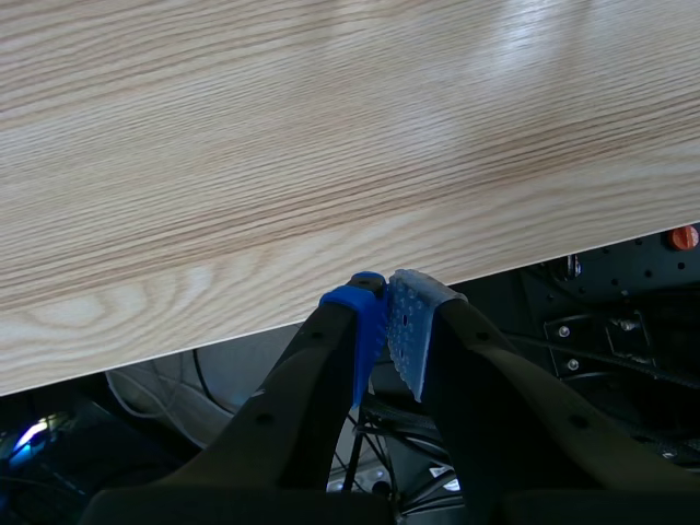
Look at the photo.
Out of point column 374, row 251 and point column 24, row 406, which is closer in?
point column 374, row 251
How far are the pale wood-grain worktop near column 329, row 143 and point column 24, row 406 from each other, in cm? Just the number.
96.8
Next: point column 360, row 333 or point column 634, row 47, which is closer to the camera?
point column 360, row 333
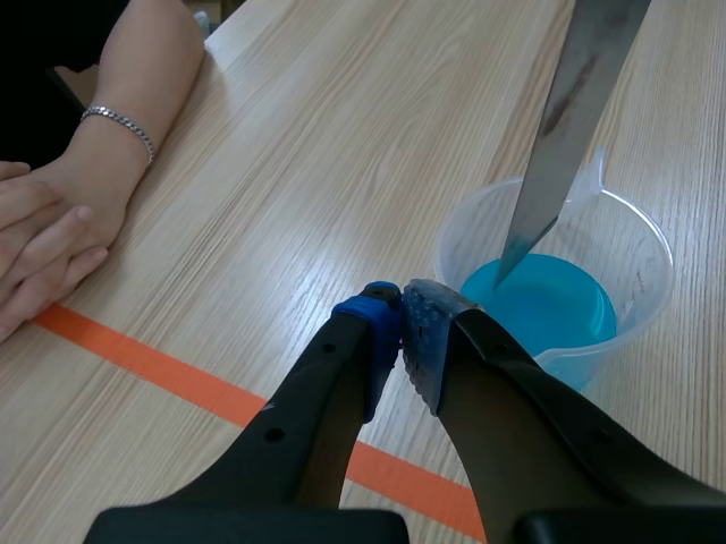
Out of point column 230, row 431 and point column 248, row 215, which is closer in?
point column 230, row 431
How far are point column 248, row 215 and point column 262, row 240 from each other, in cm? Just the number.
3.2
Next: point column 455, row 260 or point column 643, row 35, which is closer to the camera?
point column 455, row 260
